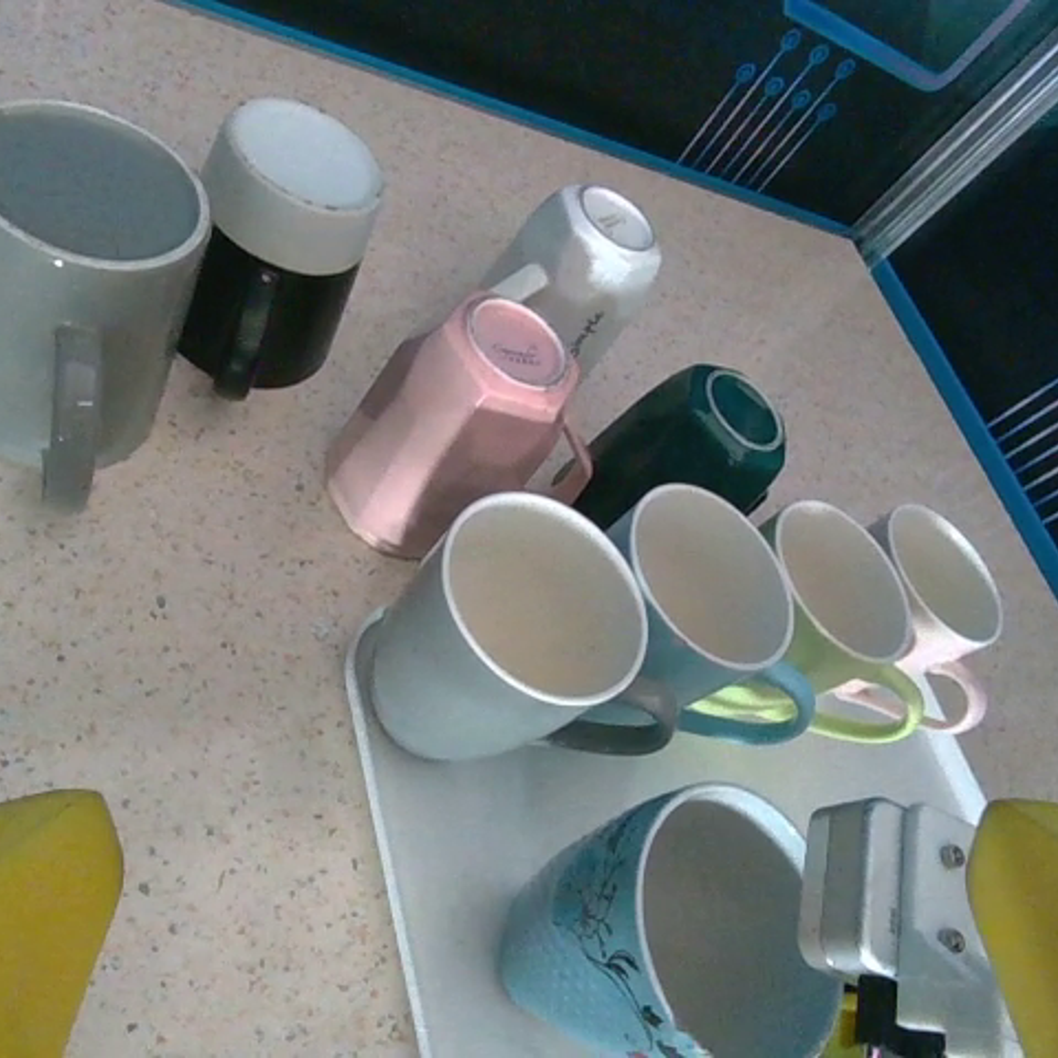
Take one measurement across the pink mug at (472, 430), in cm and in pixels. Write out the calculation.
Actual span ≈ 12.6 cm
Opposite edges: (344, 518), (573, 362)
Apparent span = √((573 - 344)² + (518 - 362)²) = 277 px
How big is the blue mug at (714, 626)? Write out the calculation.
Actual span ≈ 11.5 cm
Opposite edges: (681, 483), (742, 741)
Apparent span = √((742 - 681)² + (741 - 483)²) = 265 px
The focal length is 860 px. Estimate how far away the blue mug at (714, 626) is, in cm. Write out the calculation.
Distance from the camera = focal length · actual span / apparent span = 860 · 11.5 / 265 = 37.3 cm
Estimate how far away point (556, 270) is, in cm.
42.8
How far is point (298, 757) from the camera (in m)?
0.329
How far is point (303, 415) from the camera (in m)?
0.414
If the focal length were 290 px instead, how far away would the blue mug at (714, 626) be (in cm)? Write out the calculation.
Distance from the camera = focal length · actual span / apparent span = 290 · 11.5 / 265 = 12.6 cm
